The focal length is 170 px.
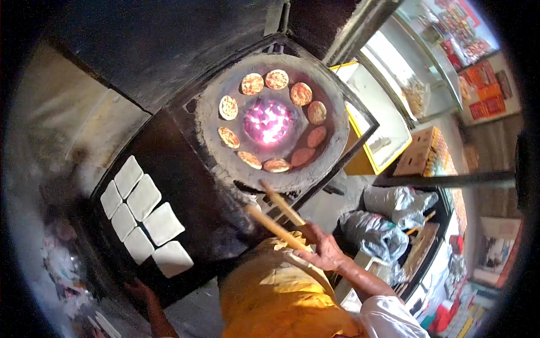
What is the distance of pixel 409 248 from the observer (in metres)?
0.808

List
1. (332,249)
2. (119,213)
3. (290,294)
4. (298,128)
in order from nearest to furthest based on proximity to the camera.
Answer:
(290,294) → (332,249) → (119,213) → (298,128)

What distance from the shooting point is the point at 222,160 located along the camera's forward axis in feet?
1.807

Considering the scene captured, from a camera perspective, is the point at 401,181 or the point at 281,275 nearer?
the point at 281,275

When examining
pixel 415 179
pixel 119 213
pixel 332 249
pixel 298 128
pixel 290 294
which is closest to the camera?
pixel 290 294

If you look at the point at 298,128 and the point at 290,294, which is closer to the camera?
the point at 290,294

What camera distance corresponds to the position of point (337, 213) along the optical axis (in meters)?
1.302

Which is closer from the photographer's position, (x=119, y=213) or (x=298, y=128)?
(x=119, y=213)

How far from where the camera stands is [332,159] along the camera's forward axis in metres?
0.569

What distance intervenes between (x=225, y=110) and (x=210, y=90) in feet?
0.349

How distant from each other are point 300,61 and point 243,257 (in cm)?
77.5

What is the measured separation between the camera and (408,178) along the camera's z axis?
978 mm

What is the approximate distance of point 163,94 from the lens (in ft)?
1.656

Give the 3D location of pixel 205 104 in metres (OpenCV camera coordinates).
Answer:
(-0.230, -0.253, 0.594)

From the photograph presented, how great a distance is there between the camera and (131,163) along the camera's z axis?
520mm

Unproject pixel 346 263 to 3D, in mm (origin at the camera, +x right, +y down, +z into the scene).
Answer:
(195, 223, 343)

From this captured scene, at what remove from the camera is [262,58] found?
1.977ft

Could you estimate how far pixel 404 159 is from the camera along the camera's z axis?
3.545ft

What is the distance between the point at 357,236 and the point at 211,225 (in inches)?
39.00

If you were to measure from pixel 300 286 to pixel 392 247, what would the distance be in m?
0.871

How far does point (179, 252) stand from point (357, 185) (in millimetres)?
1361

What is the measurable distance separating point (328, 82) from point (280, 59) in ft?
0.726

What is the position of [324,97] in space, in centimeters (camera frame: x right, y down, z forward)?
(24.4, -30.8, 64.6)
